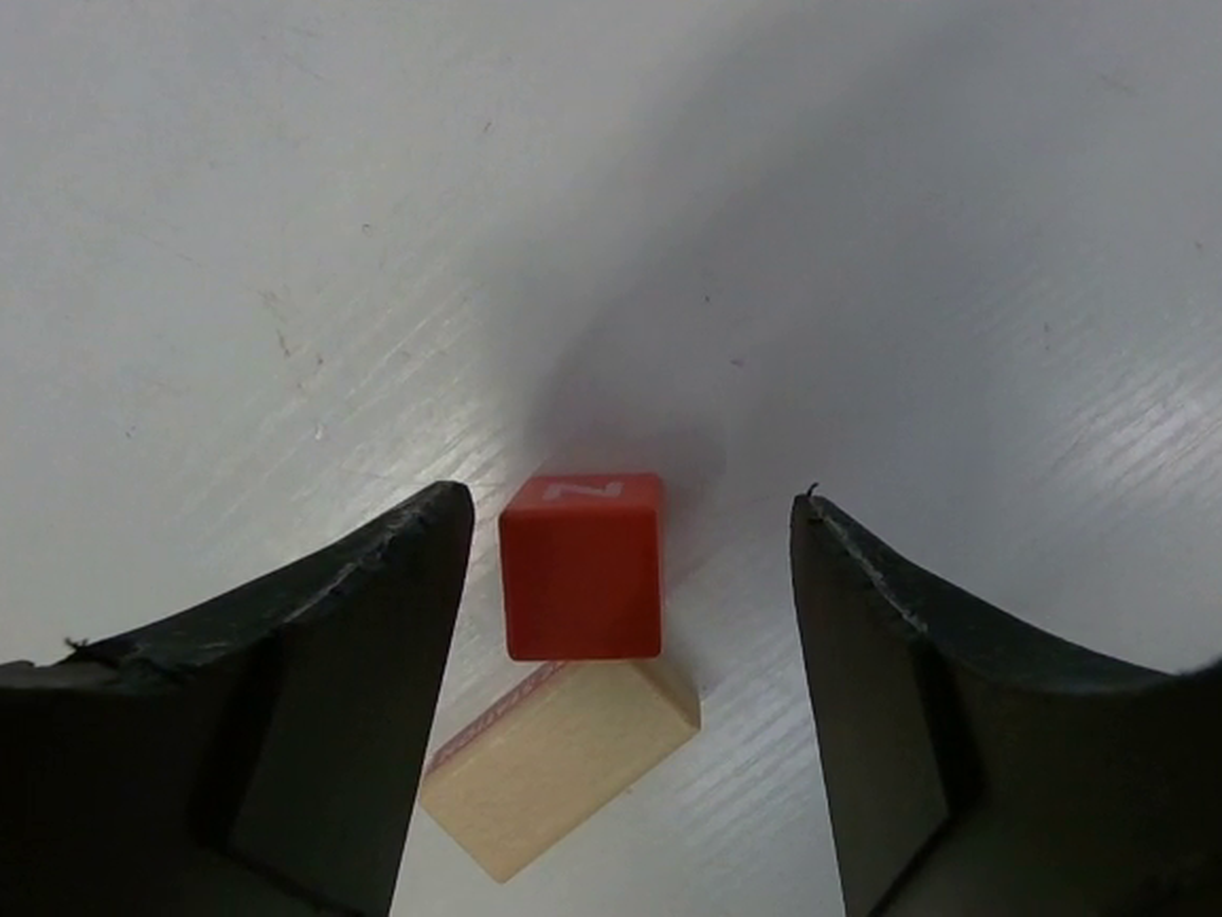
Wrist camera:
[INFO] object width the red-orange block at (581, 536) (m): 0.03
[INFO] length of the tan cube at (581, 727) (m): 0.06
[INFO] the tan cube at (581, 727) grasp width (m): 0.03
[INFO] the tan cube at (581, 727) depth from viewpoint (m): 0.17
